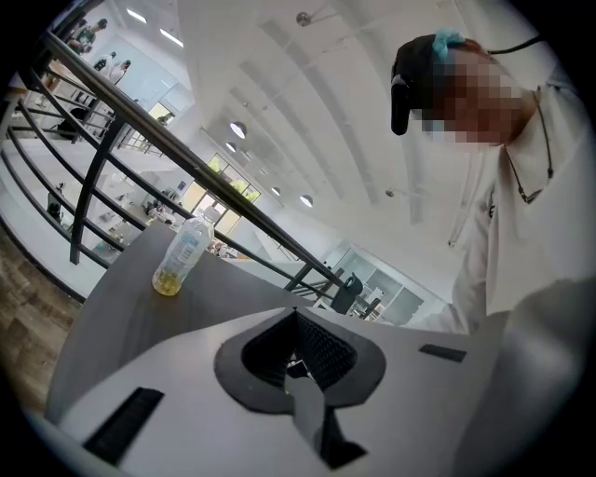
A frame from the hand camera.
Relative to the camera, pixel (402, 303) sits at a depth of 3.635m.
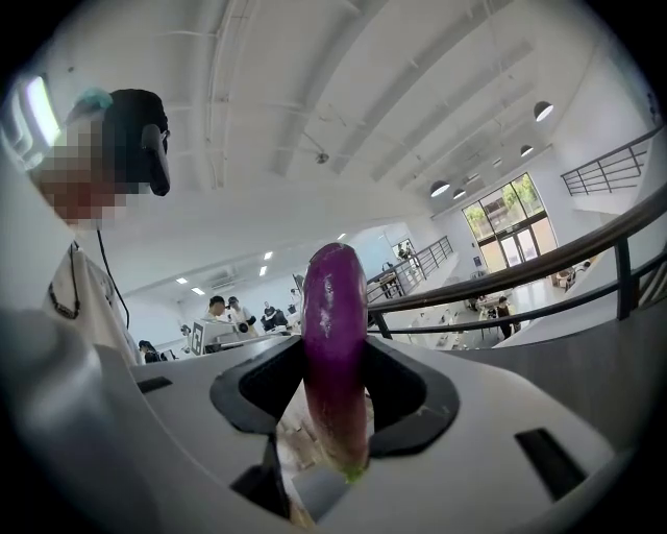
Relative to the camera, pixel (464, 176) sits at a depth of 4.501m.
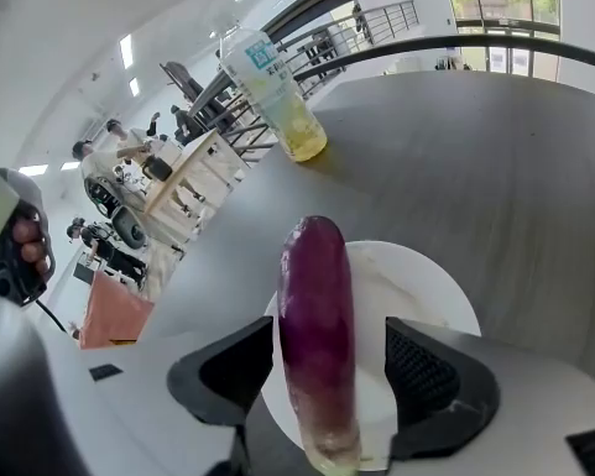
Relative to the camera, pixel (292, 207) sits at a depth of 0.233m.
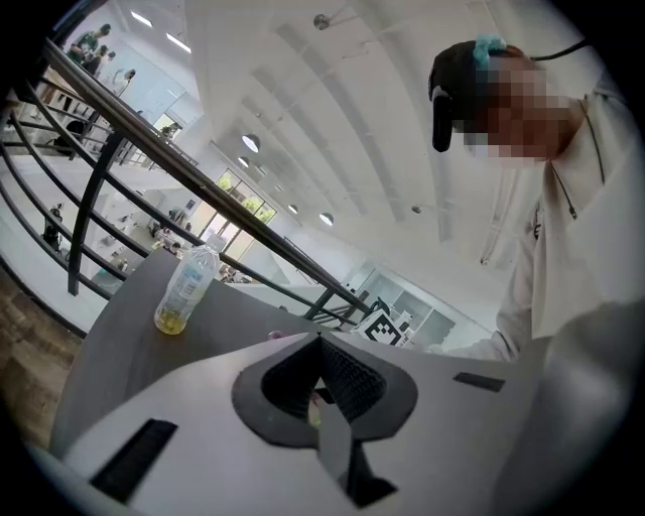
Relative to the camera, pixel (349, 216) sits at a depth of 6.124m.
